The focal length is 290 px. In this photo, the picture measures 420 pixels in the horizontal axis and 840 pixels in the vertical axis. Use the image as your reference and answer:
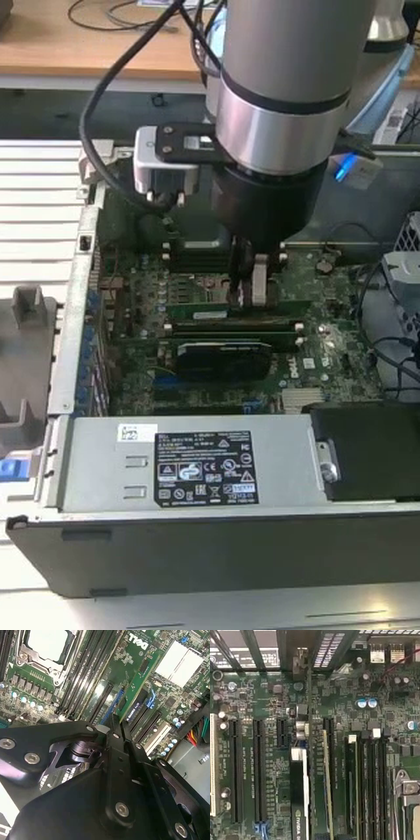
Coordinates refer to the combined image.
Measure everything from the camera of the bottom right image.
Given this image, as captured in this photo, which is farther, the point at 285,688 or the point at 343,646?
the point at 285,688

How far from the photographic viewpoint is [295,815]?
19.3 cm

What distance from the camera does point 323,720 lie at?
0.258m

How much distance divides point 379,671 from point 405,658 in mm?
25

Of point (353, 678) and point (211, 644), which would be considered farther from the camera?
point (353, 678)

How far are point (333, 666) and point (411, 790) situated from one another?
0.430 feet

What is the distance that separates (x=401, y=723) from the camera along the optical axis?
271 mm

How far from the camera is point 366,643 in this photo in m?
0.246

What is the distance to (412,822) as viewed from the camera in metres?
0.264

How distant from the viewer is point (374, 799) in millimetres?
265

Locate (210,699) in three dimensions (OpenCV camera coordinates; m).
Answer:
(-0.092, -0.031, 0.256)

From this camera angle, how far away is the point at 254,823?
0.842 feet

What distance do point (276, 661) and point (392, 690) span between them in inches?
4.34

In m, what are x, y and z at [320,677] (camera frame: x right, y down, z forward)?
(0.005, -0.052, 0.265)

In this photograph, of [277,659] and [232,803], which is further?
[232,803]

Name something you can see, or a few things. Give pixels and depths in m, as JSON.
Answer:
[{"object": "black graphics card", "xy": [298, 812], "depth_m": 0.193}, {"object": "motherboard", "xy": [263, 701], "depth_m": 0.261}]

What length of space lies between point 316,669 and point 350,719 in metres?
0.054

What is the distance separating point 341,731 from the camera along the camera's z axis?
0.266 meters
